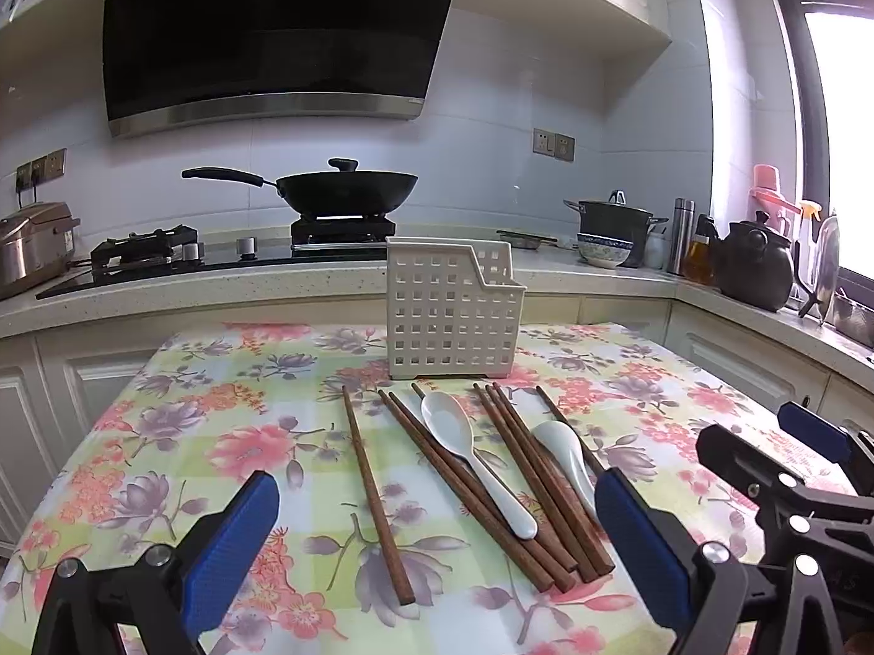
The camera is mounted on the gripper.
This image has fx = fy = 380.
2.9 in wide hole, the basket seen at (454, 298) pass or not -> No
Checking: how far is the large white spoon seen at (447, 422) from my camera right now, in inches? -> 12.3 in
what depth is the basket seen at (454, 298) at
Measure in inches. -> 15.3 in
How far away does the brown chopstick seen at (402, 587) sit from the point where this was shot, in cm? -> 17.8 cm
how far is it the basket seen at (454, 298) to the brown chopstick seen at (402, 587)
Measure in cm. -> 28.3 cm
